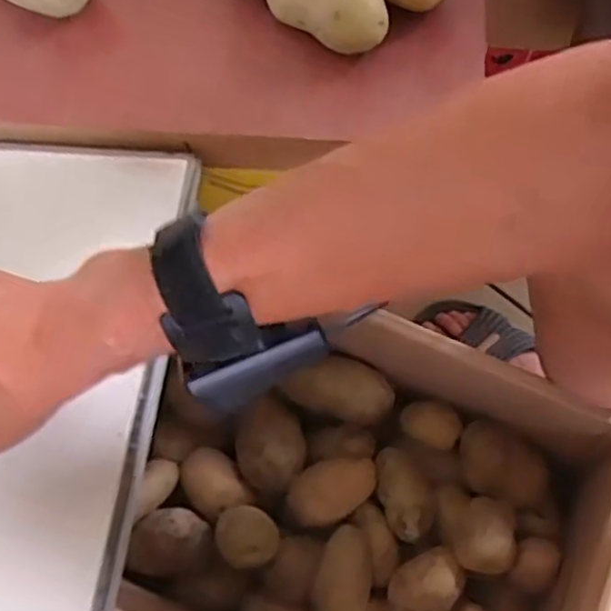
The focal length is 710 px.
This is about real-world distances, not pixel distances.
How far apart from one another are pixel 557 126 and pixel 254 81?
0.898ft

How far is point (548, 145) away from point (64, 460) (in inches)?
11.76

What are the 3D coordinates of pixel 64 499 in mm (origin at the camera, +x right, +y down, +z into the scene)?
(-121, 101, 405)

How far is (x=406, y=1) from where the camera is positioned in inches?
18.56

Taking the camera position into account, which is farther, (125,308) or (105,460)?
(105,460)

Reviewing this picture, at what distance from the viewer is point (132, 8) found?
1.682 feet

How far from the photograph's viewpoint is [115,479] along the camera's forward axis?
1.325 ft

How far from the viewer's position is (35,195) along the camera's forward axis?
490 mm

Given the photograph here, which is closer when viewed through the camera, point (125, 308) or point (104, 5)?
point (125, 308)

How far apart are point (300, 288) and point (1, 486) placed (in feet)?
0.688

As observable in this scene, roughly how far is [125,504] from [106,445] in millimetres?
32

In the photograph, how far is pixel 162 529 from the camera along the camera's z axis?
65.3 cm

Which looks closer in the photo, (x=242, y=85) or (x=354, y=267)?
(x=354, y=267)

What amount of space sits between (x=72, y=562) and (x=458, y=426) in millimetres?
363

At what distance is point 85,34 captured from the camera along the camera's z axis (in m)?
0.503

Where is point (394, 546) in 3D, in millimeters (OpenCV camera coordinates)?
(82, 211, 626)

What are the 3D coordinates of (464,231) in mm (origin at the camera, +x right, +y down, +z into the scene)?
(66, -30, 282)

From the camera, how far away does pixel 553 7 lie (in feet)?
2.437

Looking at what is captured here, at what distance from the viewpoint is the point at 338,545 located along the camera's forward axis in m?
0.621

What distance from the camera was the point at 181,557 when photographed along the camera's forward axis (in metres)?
0.656

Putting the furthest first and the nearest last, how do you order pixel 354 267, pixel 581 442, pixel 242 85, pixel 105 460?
pixel 581 442
pixel 242 85
pixel 105 460
pixel 354 267

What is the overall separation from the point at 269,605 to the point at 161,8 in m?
0.490

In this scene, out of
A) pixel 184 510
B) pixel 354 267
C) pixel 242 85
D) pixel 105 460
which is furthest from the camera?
pixel 184 510
